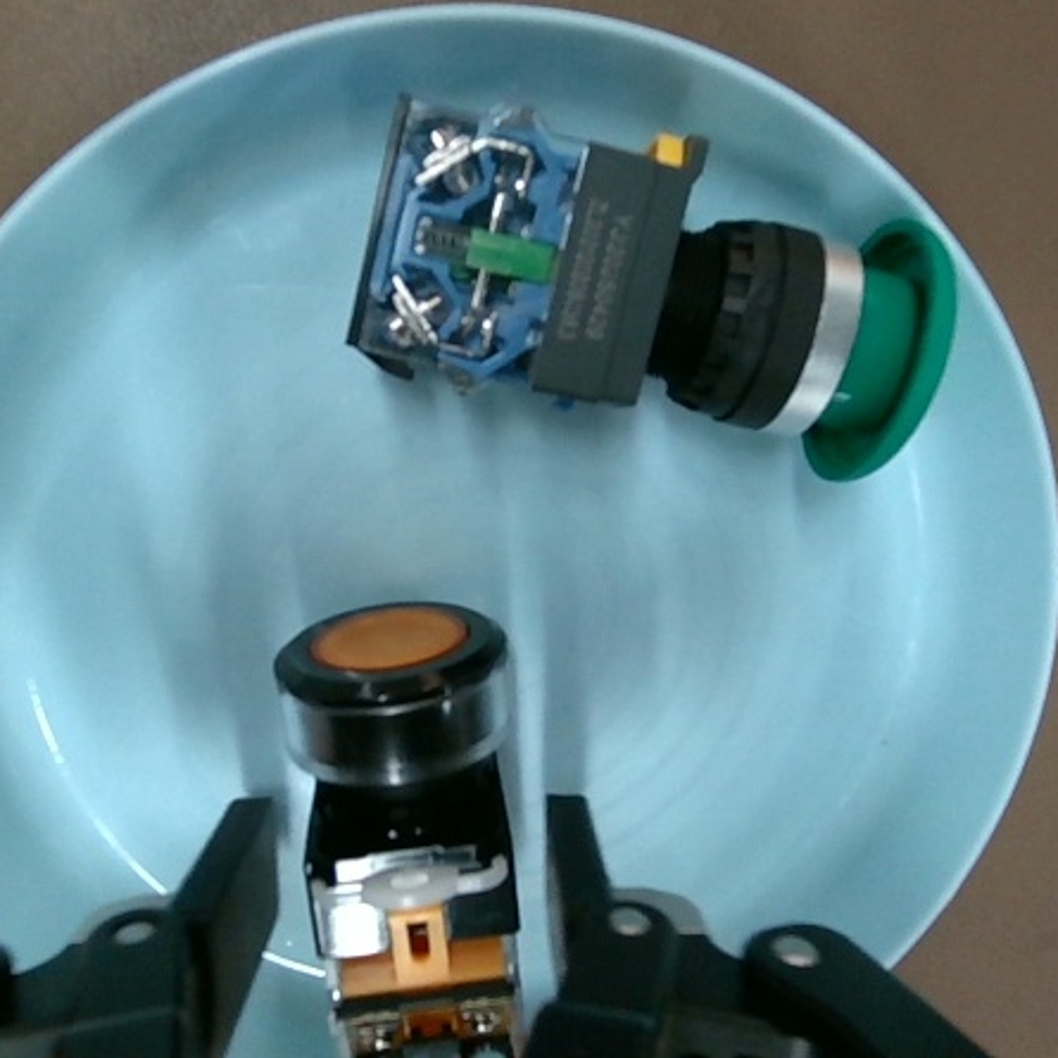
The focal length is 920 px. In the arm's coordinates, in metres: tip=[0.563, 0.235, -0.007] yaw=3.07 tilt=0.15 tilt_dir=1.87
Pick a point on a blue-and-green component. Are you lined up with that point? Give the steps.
Blue-and-green component: pixel (581, 276)
Where the gripper would land: (410, 846)
Gap right in the picture ≈ 0.025 m
Gap up in the picture ≈ 0.099 m
Picture right, in the arm's axes = (cos(yaw), sin(yaw)) = (cos(3.07), sin(3.07)) = (-0.997, 0.072)
Picture up, in the arm's axes = (-sin(yaw), cos(yaw)) = (-0.072, -0.997)
Move = gap right * picture right + gap up * picture up = 0.025 * (-0.997, 0.072) + 0.099 * (-0.072, -0.997) = (-0.032, -0.097) m
Goal = tip + move = (0.563, 0.235) + (-0.032, -0.097) = (0.531, 0.138) m
Length of the move = sqrt((-0.032)^2 + (-0.097)^2) = 0.102 m
Lined up (within 0.02 m)? 0.102 >= 0.02, so no
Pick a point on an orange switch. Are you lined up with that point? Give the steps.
Orange switch: pixel (398, 704)
Where the gripper would land: (410, 846)
Gap right in the picture ≈ -0.001 m
Gap up in the picture ≈ 0.041 m
Picture right, in the arm's axes = (cos(yaw), sin(yaw)) = (cos(3.07), sin(3.07)) = (-0.997, 0.072)
Picture up, in the arm's axes = (-sin(yaw), cos(yaw)) = (-0.072, -0.997)
Move = gap right * picture right + gap up * picture up = -0.001 * (-0.997, 0.072) + 0.041 * (-0.072, -0.997) = (-0.002, -0.041) m
Goal = tip + move = (0.563, 0.235) + (-0.002, -0.041) = (0.561, 0.194) m
Length of the move = sqrt((-0.002)^2 + (-0.041)^2) = 0.041 m
Lined up (within 0.02 m)? 0.041 >= 0.02, so no
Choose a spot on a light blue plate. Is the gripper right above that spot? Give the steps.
Light blue plate: pixel (55, 509)
Where the gripper would land: (410, 846)
Gap right in the picture ≈ -0.056 m
Gap up in the picture ≈ 0.063 m
Picture right, in the arm's axes = (cos(yaw), sin(yaw)) = (cos(3.07), sin(3.07)) = (-0.997, 0.072)
Picture up, in the arm's axes = (-sin(yaw), cos(yaw)) = (-0.072, -0.997)
Move = gap right * picture right + gap up * picture up = -0.056 * (-0.997, 0.072) + 0.063 * (-0.072, -0.997) = (0.051, -0.067) m
Goal = tip + move = (0.563, 0.235) + (0.051, -0.067) = (0.614, 0.168) m
Length of the move = sqrt(0.051^2 + (-0.067)^2) = 0.084 m
Lined up (within 0.02 m)? 0.084 >= 0.02, so no
